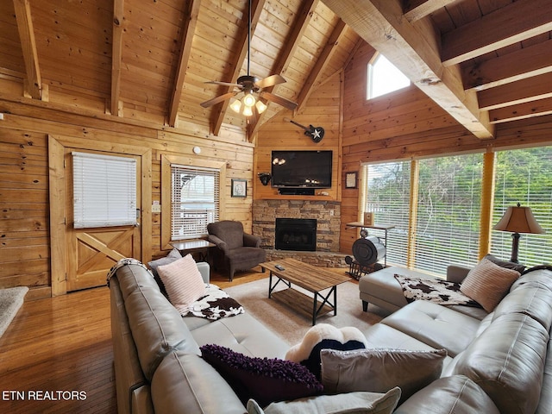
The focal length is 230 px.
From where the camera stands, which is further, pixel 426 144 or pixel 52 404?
pixel 426 144

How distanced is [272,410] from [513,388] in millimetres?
827

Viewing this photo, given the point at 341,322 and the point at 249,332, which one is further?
the point at 341,322

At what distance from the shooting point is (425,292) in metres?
2.43

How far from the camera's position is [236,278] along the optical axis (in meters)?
4.13

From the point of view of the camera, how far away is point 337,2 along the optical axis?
1091 millimetres

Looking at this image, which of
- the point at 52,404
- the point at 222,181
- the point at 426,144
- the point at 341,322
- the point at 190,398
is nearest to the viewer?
the point at 190,398

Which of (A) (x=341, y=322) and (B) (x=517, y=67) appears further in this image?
(A) (x=341, y=322)

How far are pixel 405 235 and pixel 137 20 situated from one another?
5298 millimetres

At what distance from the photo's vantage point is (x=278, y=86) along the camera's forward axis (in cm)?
455

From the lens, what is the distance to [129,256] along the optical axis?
3844 mm

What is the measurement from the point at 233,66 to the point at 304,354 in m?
4.20

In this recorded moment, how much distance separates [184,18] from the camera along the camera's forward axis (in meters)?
3.22

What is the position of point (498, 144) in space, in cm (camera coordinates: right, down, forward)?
(316, -89, 328)

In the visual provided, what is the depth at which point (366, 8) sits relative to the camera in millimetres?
1131

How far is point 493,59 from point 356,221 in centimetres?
335

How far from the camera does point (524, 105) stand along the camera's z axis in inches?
112

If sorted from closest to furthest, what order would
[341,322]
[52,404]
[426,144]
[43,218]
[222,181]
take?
[52,404] → [341,322] → [43,218] → [426,144] → [222,181]

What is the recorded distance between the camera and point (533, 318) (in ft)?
4.26

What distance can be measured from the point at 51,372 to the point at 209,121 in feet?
13.7

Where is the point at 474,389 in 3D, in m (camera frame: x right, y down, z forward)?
(0.68, 0.63, 0.79)

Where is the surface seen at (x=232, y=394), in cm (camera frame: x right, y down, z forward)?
(-15, 63, 78)

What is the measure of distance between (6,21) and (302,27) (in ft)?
12.3
